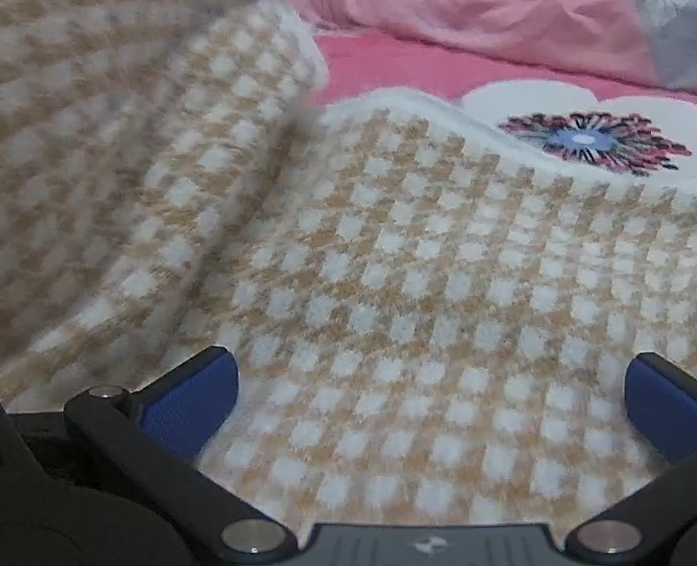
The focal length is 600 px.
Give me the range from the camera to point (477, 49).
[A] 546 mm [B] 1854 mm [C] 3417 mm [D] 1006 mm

A

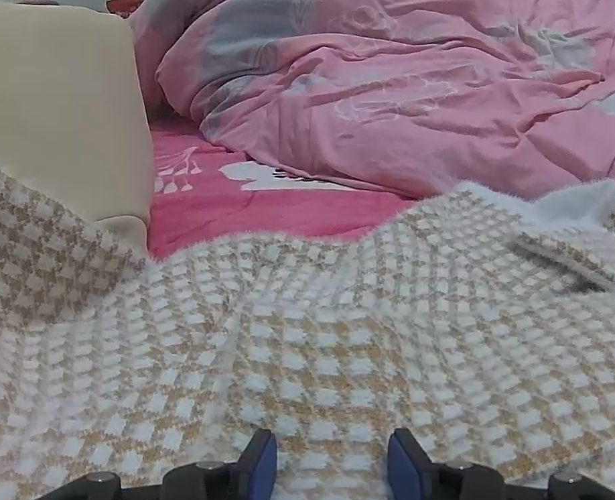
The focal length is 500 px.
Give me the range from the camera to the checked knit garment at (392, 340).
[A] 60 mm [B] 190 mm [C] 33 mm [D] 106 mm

B

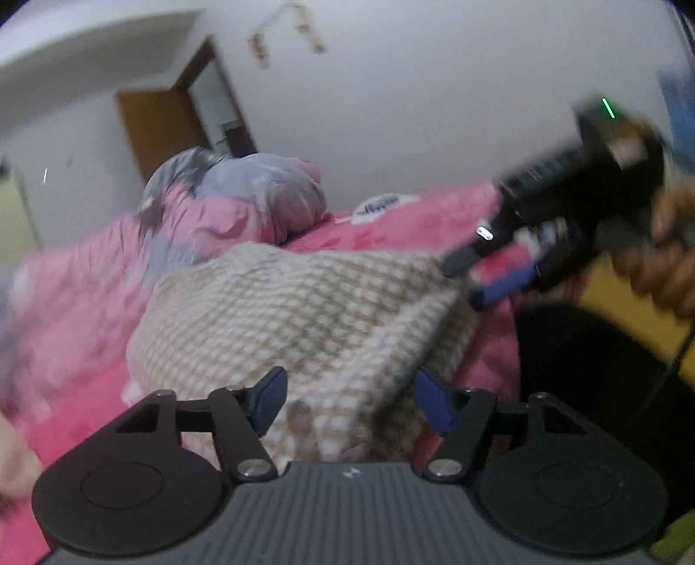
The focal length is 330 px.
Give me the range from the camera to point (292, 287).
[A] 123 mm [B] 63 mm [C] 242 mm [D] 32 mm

C

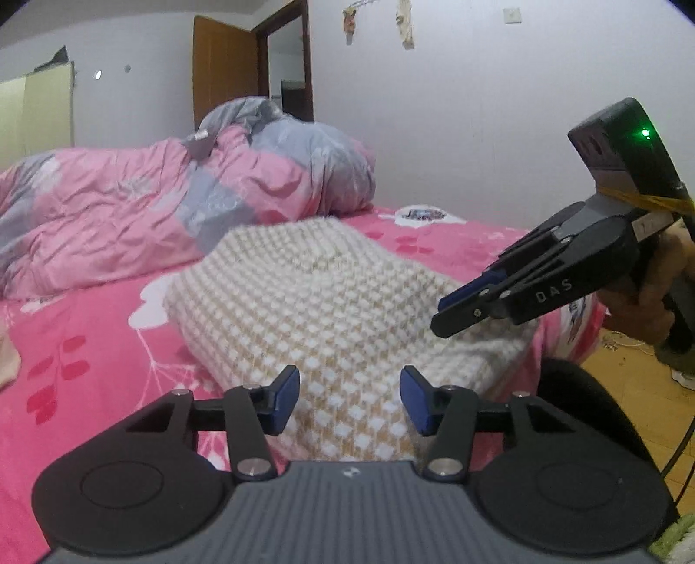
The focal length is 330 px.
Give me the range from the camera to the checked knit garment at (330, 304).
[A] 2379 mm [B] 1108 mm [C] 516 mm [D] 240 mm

D

